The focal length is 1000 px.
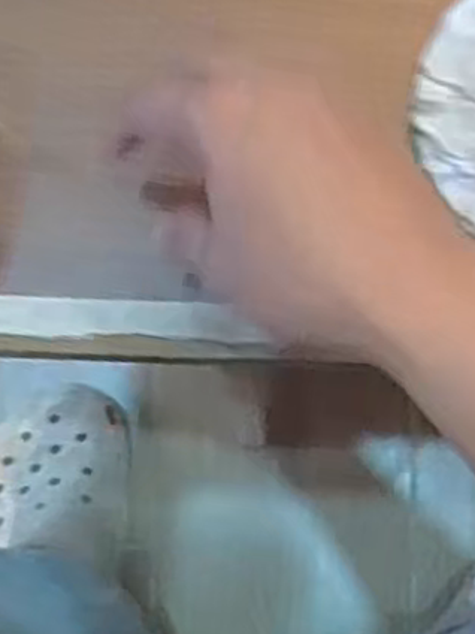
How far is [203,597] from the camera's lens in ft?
2.53

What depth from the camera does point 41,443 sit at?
0.75 m

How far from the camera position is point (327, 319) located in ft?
1.09

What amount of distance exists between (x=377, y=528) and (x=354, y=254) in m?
0.50

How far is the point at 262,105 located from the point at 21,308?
17.5cm

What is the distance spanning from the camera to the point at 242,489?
30.85 inches

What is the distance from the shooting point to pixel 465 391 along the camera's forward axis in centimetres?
31.4

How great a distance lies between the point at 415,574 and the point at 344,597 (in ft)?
0.19

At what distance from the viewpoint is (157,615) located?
2.523ft

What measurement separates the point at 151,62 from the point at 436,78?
0.14 metres

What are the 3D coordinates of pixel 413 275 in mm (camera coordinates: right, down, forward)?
(56, -13, 320)

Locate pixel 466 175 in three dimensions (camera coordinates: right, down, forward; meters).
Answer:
(0.105, -0.064, 0.461)

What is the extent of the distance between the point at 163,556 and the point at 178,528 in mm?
25

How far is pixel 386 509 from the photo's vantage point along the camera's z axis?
783mm

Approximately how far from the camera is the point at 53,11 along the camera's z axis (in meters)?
0.50

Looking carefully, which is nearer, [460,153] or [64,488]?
[460,153]

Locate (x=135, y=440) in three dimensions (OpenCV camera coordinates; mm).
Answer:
(-81, 99, 802)

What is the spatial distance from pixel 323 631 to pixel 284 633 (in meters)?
0.03

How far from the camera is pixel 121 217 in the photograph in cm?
48.1
